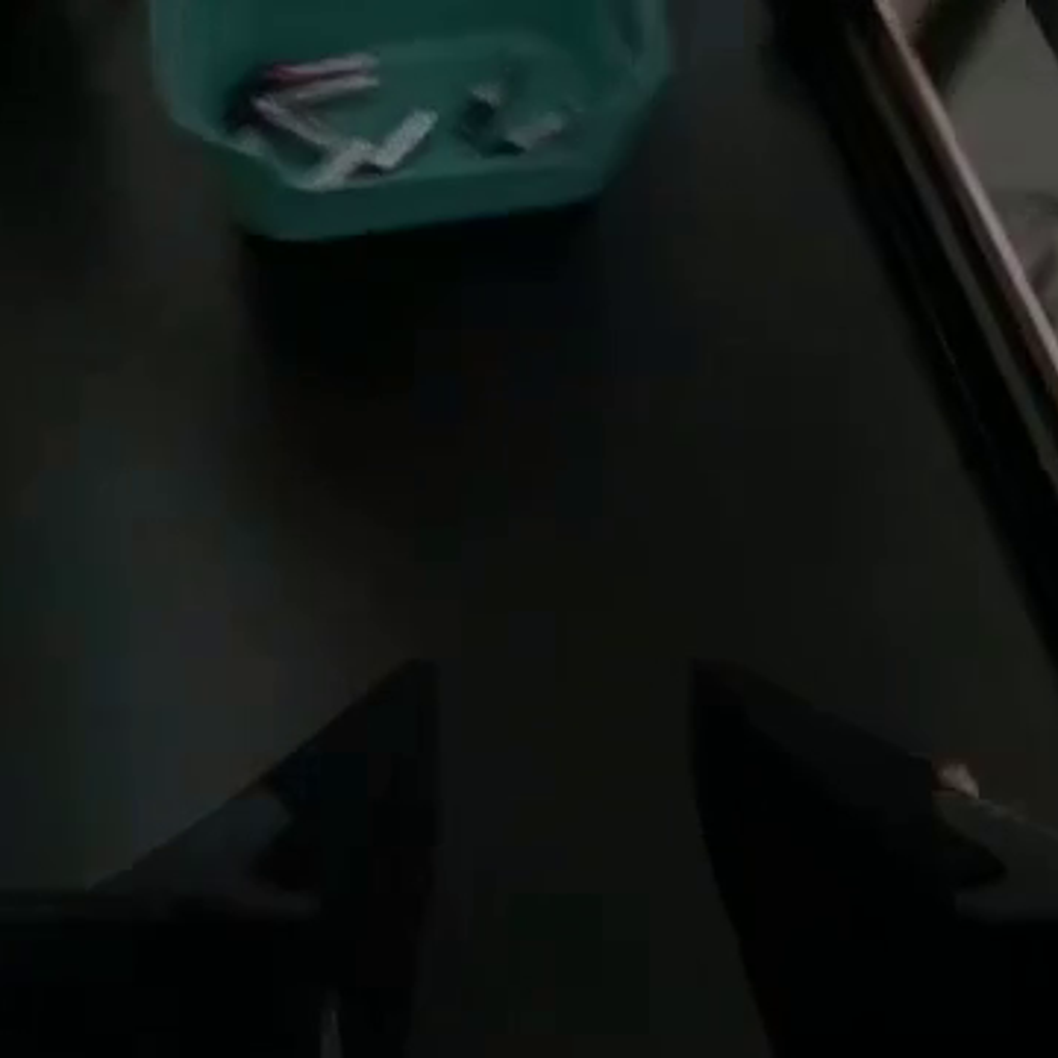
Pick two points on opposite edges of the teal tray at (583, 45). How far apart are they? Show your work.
True span ≈ 14.5 cm
Edge pixels: (174, 120), (642, 120)
Span in the image = 642 − 174 = 468 px
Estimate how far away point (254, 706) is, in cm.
28.3
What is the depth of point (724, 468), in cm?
31.8
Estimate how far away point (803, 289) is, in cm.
34.5
